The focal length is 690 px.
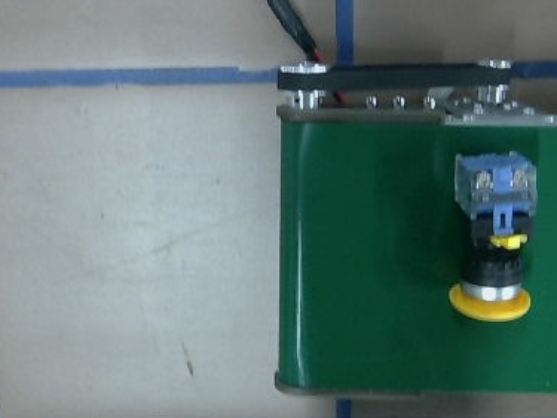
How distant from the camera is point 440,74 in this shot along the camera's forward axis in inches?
13.69

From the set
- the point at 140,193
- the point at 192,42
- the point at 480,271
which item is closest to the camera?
the point at 480,271

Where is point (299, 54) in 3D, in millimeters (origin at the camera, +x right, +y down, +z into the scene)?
(12, -90, 398)

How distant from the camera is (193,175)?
0.421 meters

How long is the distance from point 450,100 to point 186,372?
24.8 cm

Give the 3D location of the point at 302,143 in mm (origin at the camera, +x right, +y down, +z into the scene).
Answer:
(12, -33, 340)

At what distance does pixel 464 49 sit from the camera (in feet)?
1.297

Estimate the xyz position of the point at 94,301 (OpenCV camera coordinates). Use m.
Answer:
(-0.119, 0.060, 0.447)

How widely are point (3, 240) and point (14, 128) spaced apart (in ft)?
0.241

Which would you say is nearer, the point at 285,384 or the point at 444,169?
the point at 444,169

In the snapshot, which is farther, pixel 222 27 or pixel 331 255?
pixel 222 27

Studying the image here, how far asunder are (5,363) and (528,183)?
1.150ft

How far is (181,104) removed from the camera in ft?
1.341

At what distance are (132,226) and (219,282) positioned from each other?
0.213ft

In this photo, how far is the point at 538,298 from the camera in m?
0.361

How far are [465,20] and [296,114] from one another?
0.421ft

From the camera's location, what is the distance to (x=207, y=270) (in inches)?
17.29

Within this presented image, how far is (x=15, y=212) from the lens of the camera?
43.1 cm

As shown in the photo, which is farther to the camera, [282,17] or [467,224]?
[282,17]

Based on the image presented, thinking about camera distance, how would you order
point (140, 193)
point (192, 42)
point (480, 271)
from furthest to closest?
point (140, 193) > point (192, 42) > point (480, 271)

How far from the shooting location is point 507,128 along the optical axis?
0.336m

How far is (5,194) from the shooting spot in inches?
16.85

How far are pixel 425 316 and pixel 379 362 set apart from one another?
3.5 centimetres
